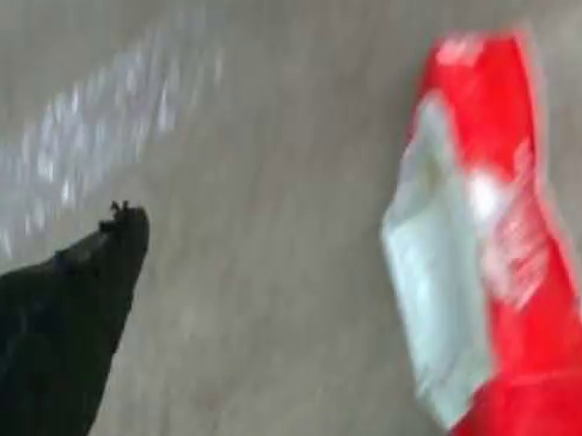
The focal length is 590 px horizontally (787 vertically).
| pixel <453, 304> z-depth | 9 inches |
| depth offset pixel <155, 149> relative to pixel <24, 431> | 9 inches |
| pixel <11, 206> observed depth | 13 inches |
